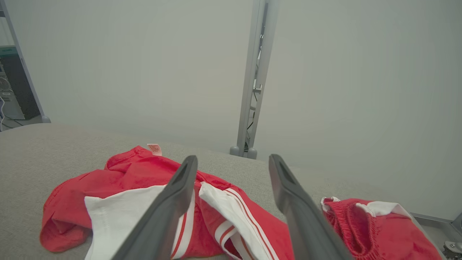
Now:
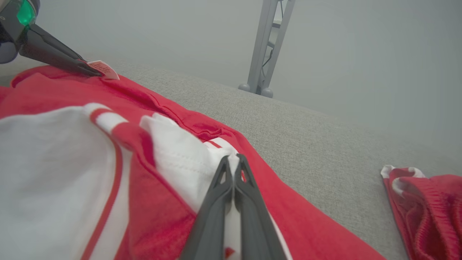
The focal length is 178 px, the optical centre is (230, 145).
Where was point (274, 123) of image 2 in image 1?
[255, 177]
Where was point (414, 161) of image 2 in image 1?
[347, 193]
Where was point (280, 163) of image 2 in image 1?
[260, 201]
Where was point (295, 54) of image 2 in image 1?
[268, 123]
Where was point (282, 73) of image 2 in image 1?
[261, 136]
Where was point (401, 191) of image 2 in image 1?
[326, 210]
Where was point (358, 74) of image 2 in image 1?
[315, 133]
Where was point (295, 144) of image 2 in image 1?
[268, 189]
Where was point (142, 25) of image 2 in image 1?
[157, 110]
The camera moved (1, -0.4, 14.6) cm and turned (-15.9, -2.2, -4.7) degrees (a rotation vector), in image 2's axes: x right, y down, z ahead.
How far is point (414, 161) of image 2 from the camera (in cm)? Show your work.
Same point in image 1: (347, 193)
Lens distortion: too large to triangulate
Depth by eye ≈ 22.0 cm
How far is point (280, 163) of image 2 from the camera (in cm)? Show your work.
Same point in image 1: (260, 201)
Lens distortion: small
With the camera's turn undone = (260, 201) rotated by (15.9, 2.2, 4.7) degrees = (263, 153)
Parallax in x = 263 - 280 = -17 px
Pixels from centre = 263 - 230 = 33 px
Depth = (focal length × move right - pixels from centre × move ahead) / parallax = (178 × 1 - 33 × 14.6) / (-17) = (178 - 481.8) / (-17) = -303.8 / (-17) = 17.9 cm
